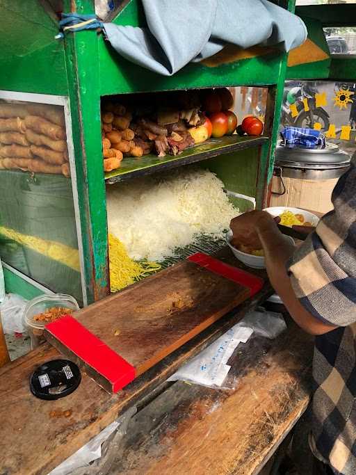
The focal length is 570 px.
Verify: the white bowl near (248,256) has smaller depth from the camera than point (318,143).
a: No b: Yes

b

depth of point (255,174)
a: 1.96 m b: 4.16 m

a

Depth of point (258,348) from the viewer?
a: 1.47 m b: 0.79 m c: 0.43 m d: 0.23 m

a

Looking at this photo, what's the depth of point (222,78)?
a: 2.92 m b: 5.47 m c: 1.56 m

c

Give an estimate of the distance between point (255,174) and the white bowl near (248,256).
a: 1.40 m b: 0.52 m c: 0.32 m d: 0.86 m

b

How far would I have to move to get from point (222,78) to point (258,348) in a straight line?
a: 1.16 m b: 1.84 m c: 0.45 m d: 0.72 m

d

